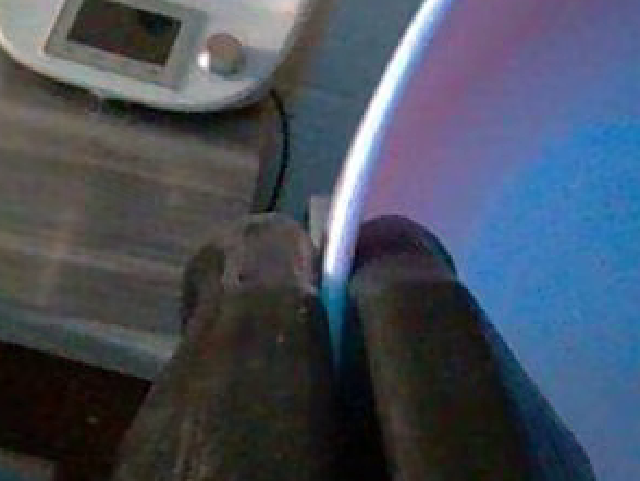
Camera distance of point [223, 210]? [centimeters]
57.2 centimeters
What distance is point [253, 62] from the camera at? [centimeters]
74.5 centimeters
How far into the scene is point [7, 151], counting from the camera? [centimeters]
55.7 centimeters
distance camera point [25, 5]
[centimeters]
73.7 centimeters
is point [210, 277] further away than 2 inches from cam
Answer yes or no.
yes
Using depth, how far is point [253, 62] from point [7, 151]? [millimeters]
257 millimeters
